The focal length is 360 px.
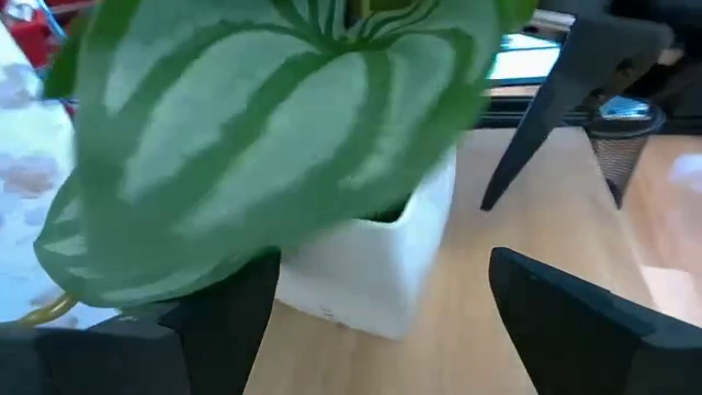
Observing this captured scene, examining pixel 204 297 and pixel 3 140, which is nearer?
pixel 204 297

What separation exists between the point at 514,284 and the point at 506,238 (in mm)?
87

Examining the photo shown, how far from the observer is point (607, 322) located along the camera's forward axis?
0.064m

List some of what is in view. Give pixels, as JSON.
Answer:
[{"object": "white square pot", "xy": [378, 263]}]

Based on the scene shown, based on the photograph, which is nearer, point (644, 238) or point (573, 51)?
point (573, 51)

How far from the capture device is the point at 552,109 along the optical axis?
0.454ft

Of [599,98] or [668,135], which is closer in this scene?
[599,98]

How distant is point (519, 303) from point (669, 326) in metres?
0.032

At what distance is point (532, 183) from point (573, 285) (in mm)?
131

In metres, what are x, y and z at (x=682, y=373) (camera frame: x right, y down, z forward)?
(0.048, 0.025, 0.052)

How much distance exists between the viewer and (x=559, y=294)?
0.076 m

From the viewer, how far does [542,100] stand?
0.139m

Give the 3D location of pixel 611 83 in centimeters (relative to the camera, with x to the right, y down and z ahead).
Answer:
(9.9, -4.5, 13.5)

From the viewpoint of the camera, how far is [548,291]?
0.079 metres

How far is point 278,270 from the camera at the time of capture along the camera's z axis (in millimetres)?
103

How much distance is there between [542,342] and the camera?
8.2cm

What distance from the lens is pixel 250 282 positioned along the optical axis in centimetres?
8.2

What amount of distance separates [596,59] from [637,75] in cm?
1.7
